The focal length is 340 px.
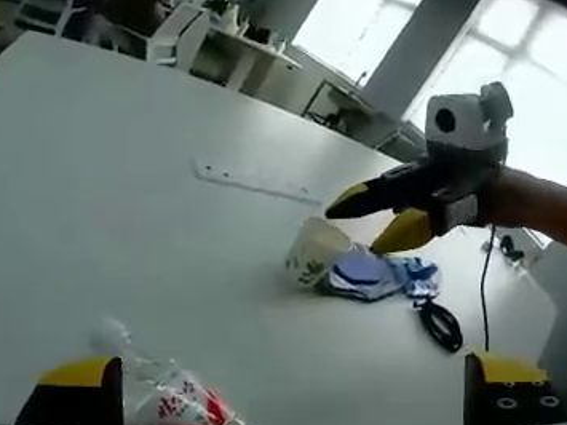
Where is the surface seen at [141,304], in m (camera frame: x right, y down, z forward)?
(-0.137, 0.088, 0.294)

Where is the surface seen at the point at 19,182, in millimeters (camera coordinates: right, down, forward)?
(-312, -35, 306)

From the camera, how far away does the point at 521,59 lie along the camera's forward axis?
208.8 cm

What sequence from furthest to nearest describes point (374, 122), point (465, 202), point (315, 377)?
point (374, 122) > point (315, 377) > point (465, 202)

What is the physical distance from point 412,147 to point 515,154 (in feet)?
2.946

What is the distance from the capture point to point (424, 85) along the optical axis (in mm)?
2804

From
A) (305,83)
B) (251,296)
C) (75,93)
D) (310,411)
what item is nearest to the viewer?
(310,411)

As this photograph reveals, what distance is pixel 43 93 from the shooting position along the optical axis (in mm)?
472

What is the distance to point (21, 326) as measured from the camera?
20.0 centimetres

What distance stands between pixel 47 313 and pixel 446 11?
363.7 centimetres

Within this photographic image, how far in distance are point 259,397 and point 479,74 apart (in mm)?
3087

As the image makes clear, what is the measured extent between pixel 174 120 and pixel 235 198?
256mm

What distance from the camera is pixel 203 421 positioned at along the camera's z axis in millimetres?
184

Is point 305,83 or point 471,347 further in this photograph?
point 305,83

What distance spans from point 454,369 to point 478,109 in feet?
1.400

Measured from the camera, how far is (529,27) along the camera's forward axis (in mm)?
2002

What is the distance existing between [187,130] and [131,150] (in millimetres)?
188

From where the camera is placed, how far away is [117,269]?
309mm

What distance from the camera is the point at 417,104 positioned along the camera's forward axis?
113.98 inches

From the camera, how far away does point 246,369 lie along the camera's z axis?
0.297 m

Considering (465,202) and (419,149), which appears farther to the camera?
(419,149)

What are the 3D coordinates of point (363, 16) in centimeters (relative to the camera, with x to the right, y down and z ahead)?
(96.5, -240.7, 354.1)

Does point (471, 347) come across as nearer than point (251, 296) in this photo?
No
